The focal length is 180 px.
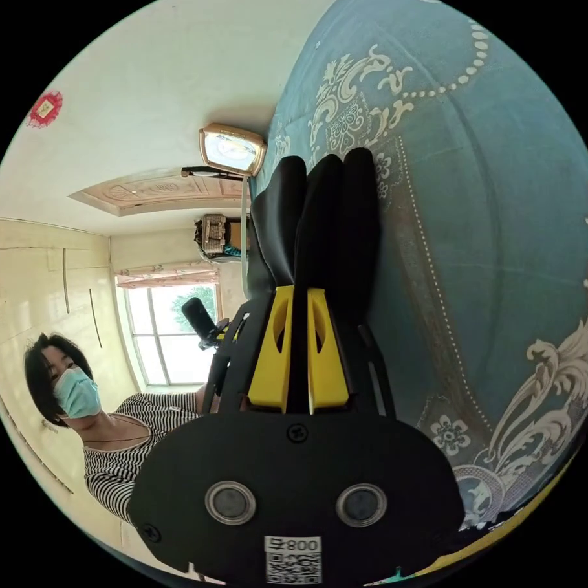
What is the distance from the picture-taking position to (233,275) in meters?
3.427

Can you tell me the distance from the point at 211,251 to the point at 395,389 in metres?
2.864

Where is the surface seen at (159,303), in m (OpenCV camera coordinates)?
(-2.896, 0.198, 3.293)

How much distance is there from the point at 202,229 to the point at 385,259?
2869 mm

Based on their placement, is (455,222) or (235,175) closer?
(455,222)

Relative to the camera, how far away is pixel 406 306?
157 mm

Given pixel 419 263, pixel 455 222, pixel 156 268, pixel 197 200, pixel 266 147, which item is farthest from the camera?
pixel 156 268

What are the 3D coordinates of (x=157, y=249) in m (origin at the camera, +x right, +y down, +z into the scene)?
(-2.655, -0.853, 2.892)

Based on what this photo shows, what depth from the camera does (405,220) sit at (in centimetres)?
14.8

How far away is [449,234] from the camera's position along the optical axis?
0.351 feet

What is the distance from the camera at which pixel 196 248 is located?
3.119 metres

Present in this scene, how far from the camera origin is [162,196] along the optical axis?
1.664 metres

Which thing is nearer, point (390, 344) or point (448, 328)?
point (448, 328)

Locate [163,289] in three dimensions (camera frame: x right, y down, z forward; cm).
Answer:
(-273.0, -9.0, 325.5)

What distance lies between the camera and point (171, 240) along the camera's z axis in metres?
2.950

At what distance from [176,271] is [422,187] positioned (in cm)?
374.3

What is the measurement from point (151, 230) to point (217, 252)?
170.4 cm

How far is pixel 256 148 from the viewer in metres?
0.813

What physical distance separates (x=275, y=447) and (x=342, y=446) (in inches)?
0.76

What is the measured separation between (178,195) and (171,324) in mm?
2849

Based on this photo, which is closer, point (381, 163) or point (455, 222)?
point (455, 222)

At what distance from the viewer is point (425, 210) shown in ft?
0.411

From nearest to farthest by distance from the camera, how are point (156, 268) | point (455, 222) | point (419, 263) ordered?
1. point (455, 222)
2. point (419, 263)
3. point (156, 268)
